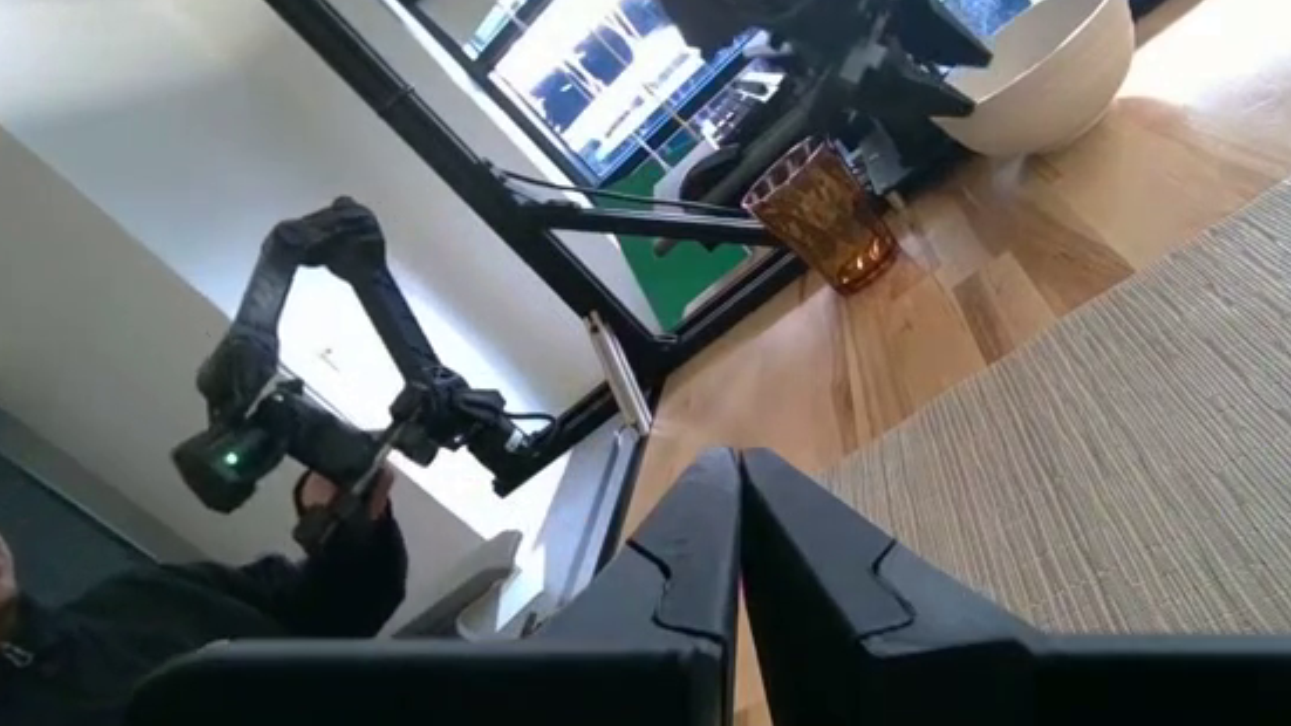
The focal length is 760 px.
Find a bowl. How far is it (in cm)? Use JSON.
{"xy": [1046, 87], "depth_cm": 50.0}
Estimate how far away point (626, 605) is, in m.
0.062
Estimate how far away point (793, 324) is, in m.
0.682
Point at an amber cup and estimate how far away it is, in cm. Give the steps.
Location: (807, 200)
Edge pixels: (795, 250), (862, 183)
Size in the image = sqrt((862 - 795)**2 + (250 - 183)**2) = 95 px
Actual size ~ 7.4 cm
Distance from the camera = focal length * actual size / size in the image = 760 * 7.4 / 95 = 59.2 cm
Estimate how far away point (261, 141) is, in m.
2.849
